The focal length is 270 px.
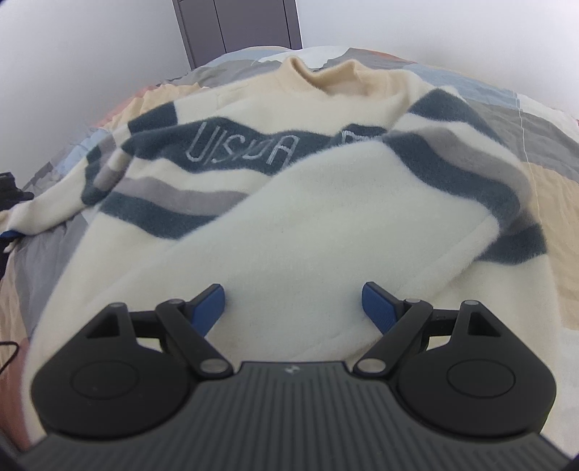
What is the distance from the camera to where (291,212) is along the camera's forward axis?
0.603 ft

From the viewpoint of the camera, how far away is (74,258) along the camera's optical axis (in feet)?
0.63

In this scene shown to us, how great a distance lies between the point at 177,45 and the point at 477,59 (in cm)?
172.3

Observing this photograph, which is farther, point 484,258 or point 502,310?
point 484,258

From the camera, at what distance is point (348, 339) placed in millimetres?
136

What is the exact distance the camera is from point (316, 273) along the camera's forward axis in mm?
158

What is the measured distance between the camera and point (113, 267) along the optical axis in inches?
7.27

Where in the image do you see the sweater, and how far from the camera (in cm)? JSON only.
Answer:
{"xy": [290, 203], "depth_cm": 18.8}

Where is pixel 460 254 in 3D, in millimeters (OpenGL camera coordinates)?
(106, -19, -146)

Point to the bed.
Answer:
(543, 188)

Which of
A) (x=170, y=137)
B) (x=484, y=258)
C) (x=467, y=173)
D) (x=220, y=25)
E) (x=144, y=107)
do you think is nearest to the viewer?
(x=484, y=258)

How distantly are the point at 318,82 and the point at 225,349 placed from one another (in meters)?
0.39

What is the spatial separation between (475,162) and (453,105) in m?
0.11

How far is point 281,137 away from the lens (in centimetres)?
28.7

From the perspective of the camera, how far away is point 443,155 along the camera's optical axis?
0.20 metres

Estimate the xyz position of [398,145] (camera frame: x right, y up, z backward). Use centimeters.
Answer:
(8.7, 6.5, -20.4)

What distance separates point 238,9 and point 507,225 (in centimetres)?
152.8

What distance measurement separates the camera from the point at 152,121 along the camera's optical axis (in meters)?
0.37

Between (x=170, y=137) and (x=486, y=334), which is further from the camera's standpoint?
(x=170, y=137)
